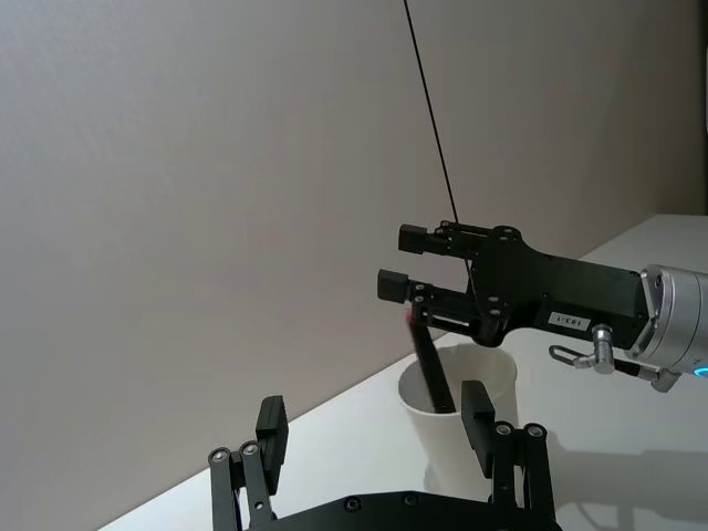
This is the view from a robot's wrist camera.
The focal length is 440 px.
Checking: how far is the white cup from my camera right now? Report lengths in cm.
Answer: 30.3
